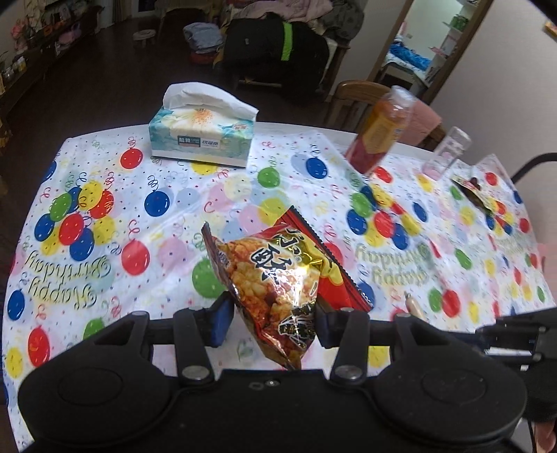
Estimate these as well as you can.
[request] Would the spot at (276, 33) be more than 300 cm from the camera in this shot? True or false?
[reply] False
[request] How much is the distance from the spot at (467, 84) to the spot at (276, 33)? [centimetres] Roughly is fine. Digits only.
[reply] 120
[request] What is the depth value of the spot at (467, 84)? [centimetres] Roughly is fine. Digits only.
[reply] 74
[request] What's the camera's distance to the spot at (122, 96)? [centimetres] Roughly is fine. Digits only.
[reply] 150
